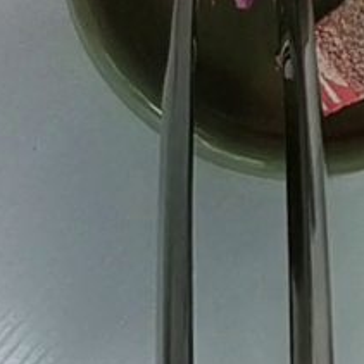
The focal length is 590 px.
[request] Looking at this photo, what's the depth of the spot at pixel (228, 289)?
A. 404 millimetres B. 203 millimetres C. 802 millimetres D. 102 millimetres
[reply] B
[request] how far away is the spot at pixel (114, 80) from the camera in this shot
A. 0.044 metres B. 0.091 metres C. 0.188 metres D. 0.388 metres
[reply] C
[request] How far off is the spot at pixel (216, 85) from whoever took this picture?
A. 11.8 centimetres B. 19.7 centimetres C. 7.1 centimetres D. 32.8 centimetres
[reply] B
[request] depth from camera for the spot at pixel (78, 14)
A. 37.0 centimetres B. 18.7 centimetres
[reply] B
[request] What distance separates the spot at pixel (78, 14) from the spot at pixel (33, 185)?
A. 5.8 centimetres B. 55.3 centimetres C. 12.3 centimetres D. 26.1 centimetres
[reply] A
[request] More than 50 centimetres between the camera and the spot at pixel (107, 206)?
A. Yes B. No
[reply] B
